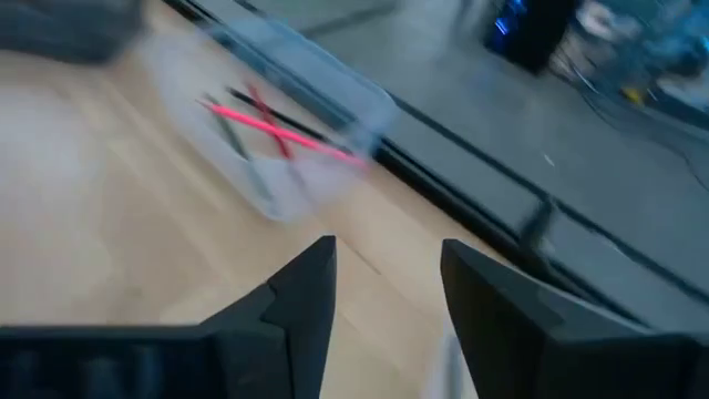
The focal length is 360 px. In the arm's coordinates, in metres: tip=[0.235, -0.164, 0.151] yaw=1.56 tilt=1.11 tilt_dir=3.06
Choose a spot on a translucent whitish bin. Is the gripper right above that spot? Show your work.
Translucent whitish bin: at (299, 75)
Where the gripper would land: below the image
Gap right in the image ≈ -0.055 m
Gap up in the image ≈ 0.306 m
Image right, in the arm's axes = (cos(yaw), sin(yaw)) = (cos(1.56), sin(1.56)) = (0.011, 1.000)
Image up, in the arm's axes = (-sin(yaw), cos(yaw)) = (-1.000, 0.011)
Move = gap right × image right + gap up × image up = -0.055 × (0.011, 1.000) + 0.306 × (-1.000, 0.011) = (-0.307, -0.052) m
New position = tip + move = (0.235, -0.164) + (-0.307, -0.052) = (-0.072, -0.216) m
Distance to move = √((-0.307)² + (-0.052)²) = 0.311 m
Lined up (within 0.02 m)? 0.311 ≥ 0.02, so no
